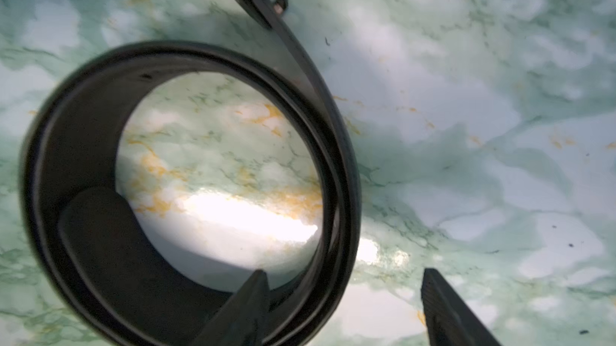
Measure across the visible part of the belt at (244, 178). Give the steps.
Real size ≈ 13.8 cm
Edges: (81, 67), (355, 253)
Size in pixels = sqrt((355 - 81)^2 + (253 - 67)^2) = 331 px
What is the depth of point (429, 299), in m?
0.087
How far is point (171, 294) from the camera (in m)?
0.137
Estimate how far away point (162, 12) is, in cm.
13.2
